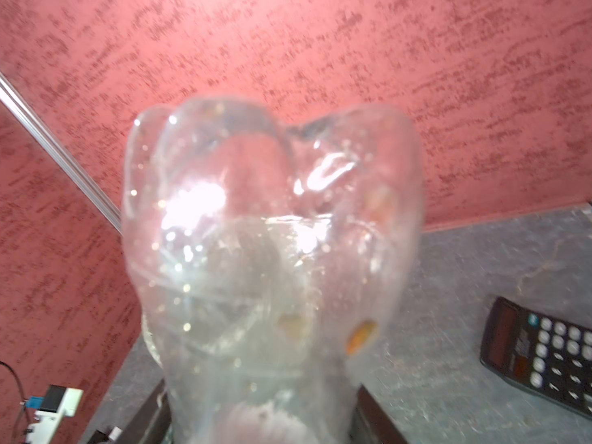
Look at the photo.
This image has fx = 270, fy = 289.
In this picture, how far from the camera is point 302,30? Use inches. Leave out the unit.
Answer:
19.4
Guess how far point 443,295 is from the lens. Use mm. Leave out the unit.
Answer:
576
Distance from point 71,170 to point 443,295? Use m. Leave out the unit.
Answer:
1.029
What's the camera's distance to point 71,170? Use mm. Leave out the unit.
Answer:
750
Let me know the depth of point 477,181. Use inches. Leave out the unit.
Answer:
25.2
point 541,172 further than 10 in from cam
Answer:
yes
